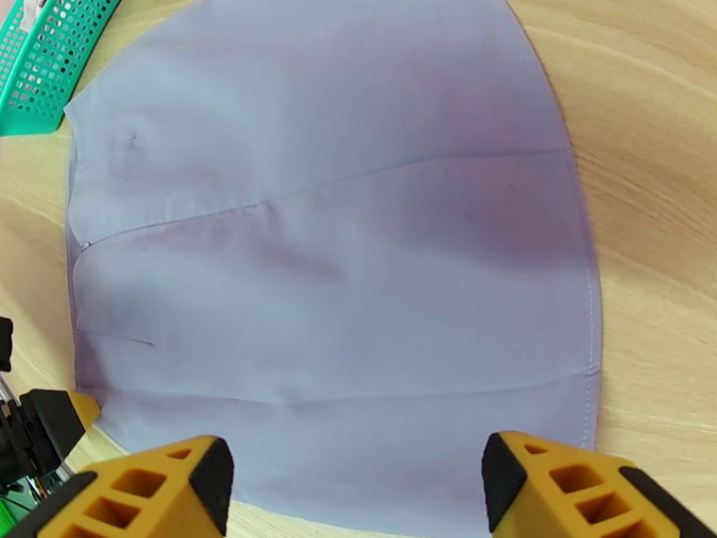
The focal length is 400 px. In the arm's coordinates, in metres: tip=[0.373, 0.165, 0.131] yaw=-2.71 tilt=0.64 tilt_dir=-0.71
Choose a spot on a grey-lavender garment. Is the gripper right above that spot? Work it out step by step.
Grey-lavender garment: at (332, 263)
Going straight down, the gripper lands at: (424, 372)
Offset right in the picture ~ -0.051 m
Offset up in the picture ~ 0.061 m
Picture right, in the arm's axes = (cos(yaw), sin(yaw)) = (cos(-2.71), sin(-2.71)) = (-0.908, -0.418)
Picture up, in the arm's axes = (-sin(yaw), cos(yaw)) = (0.418, -0.908)
Move = offset right * picture right + offset up * picture up = -0.051 * (-0.908, -0.418) + 0.061 * (0.418, -0.908) = (0.072, -0.034) m
New position = tip + move = (0.373, 0.165) + (0.072, -0.034) = (0.445, 0.131) m
Distance to move = sqrt(0.072**2 + (-0.034)**2) = 0.080 m
Lined up (within 0.02 m)? 0.080 >= 0.02, so no
